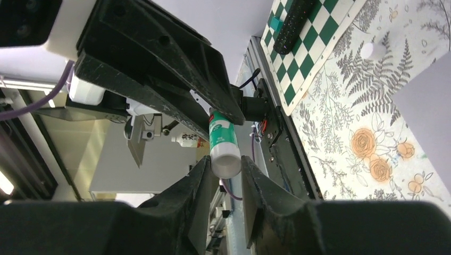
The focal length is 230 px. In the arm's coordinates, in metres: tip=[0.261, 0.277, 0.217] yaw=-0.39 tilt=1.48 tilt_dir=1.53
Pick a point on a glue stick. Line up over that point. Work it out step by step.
Glue stick: pixel (224, 151)
Where the gripper would land: right of the picture
Offset right in the picture ~ 0.014 m (measured parallel to the ground, though from here the point appears left of the landing spot)
Offset up in the picture ~ 0.001 m
Picture right, in the arm's axes = (cos(yaw), sin(yaw)) = (cos(-0.39), sin(-0.39)) = (0.925, -0.380)
Picture up, in the arm's axes = (-sin(yaw), cos(yaw)) = (0.380, 0.925)
Move = offset right * picture right + offset up * picture up = 0.014 * (0.925, -0.380) + 0.001 * (0.380, 0.925) = (0.013, -0.004) m
Goal = tip + move = (0.261, 0.277) + (0.013, -0.004) = (0.274, 0.273) m
Distance to move = sqrt(0.013**2 + (-0.004)**2) = 0.014 m
Lined up before the move (within 0.02 m)? 0.014 < 0.02, so yes
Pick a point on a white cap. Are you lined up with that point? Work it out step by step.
White cap: pixel (373, 51)
Where the gripper would land: right of the picture
Offset right in the picture ~ -0.034 m
Offset up in the picture ~ 0.147 m
Picture right, in the arm's axes = (cos(yaw), sin(yaw)) = (cos(-0.39), sin(-0.39)) = (0.925, -0.380)
Picture up, in the arm's axes = (-sin(yaw), cos(yaw)) = (0.380, 0.925)
Move = offset right * picture right + offset up * picture up = -0.034 * (0.925, -0.380) + 0.147 * (0.380, 0.925) = (0.024, 0.149) m
Goal = tip + move = (0.261, 0.277) + (0.024, 0.149) = (0.285, 0.426) m
Distance to move = sqrt(0.024**2 + 0.149**2) = 0.151 m
Lined up (within 0.02 m)? 0.151 >= 0.02, so no
